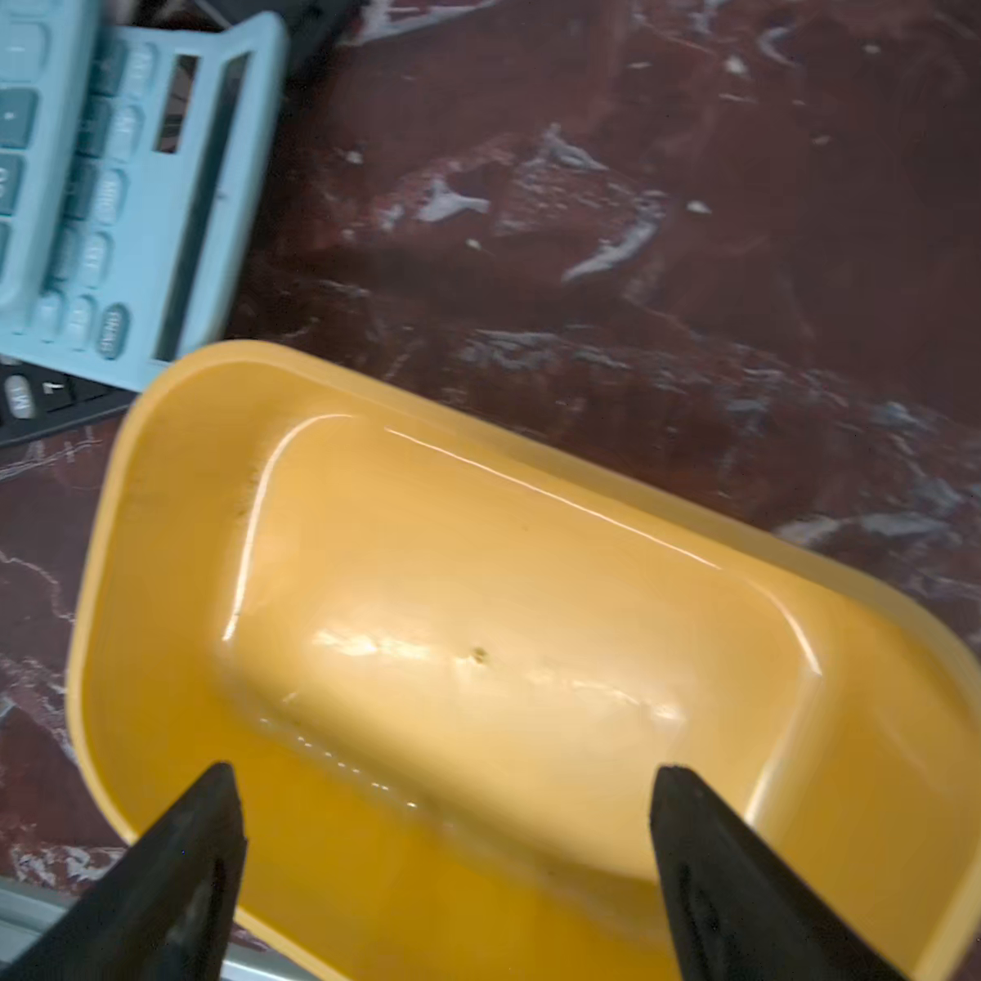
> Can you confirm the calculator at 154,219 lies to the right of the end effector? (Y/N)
N.
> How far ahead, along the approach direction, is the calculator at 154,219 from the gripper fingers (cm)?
15.2
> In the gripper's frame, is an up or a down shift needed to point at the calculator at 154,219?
up
